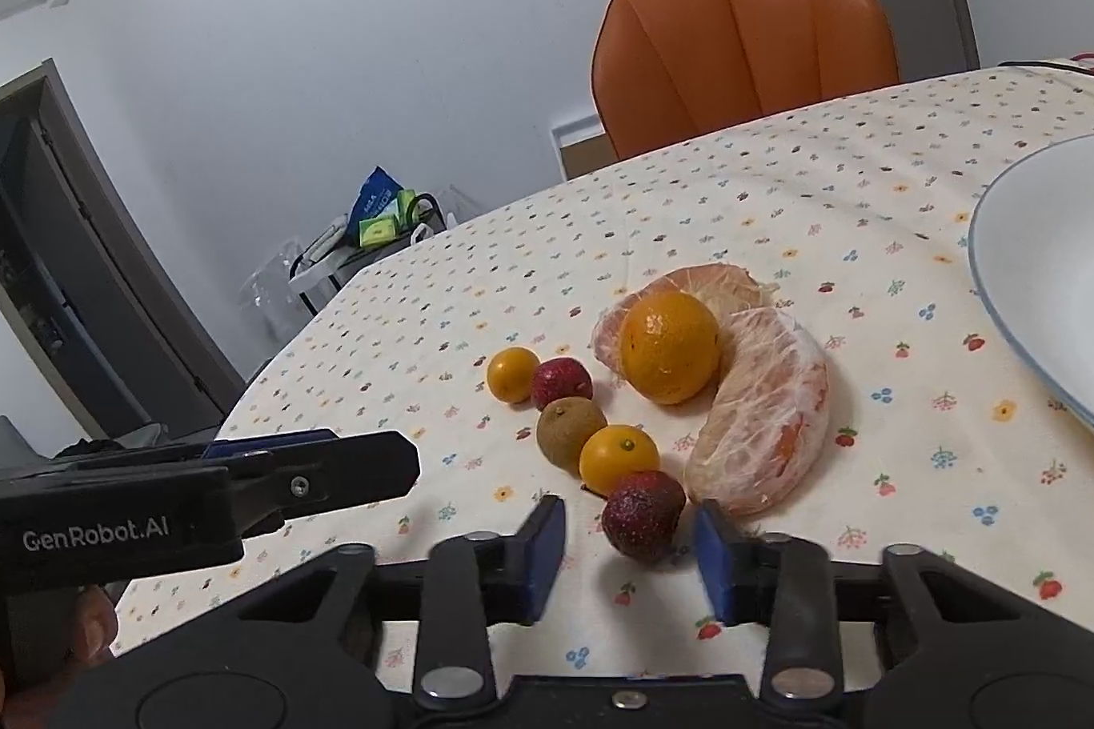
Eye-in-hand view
1. Tell me the distance from the camera to the kiwi. (in m)
It's about 0.200 m away.
2. How wide is the dark red fruit at pixel column 645, row 506 from the gripper's point of view in m?
Something like 0.021 m.
3. What distance is the dark red fruit at pixel column 645, row 506 from the camera at in m?
It's about 0.161 m away.
